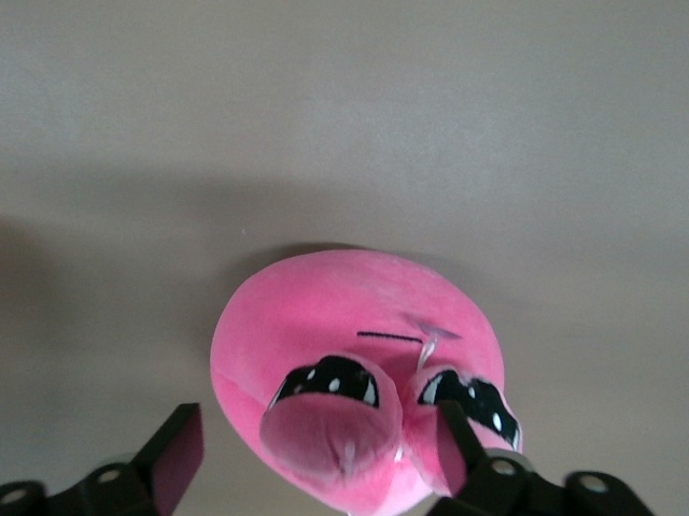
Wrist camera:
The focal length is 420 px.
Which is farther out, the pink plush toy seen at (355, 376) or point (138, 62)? Point (138, 62) is further.
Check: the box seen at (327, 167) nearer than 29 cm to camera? I don't see any box in this image.
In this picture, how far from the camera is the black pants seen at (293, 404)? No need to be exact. The camera can't see the black pants from here.
